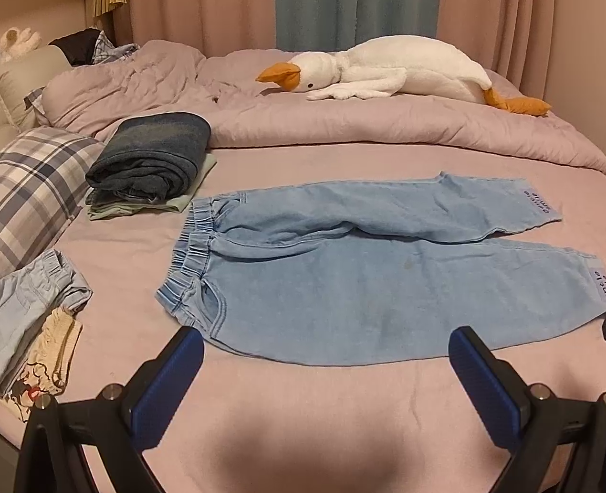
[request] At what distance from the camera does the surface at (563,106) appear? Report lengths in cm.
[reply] 102.4 cm
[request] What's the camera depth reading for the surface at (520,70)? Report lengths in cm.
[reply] 103.5 cm
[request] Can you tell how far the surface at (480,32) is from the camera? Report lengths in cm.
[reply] 97.1 cm
